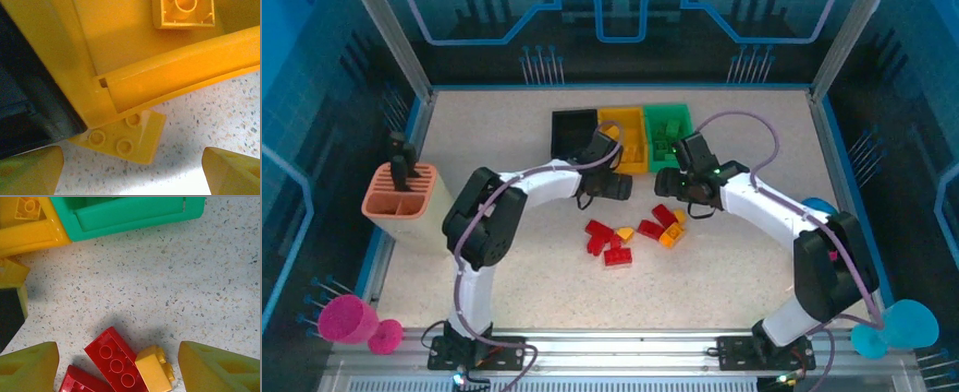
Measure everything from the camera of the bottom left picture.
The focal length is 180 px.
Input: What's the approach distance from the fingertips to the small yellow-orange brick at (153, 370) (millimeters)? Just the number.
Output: 33
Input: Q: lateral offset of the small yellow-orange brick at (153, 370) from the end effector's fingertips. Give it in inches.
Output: 1.2 to the right
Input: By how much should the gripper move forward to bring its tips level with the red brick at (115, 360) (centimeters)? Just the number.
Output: 5.0
